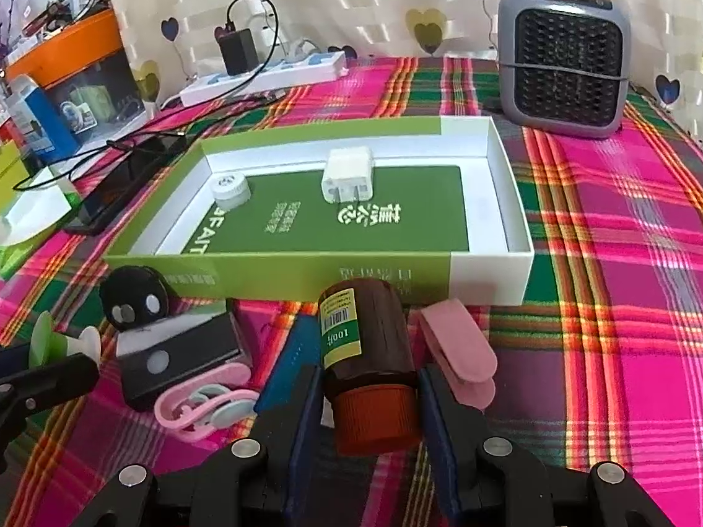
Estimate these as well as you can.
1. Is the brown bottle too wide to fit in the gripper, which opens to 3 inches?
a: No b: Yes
a
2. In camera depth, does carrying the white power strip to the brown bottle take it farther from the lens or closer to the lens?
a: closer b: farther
a
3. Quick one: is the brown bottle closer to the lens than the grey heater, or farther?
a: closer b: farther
a
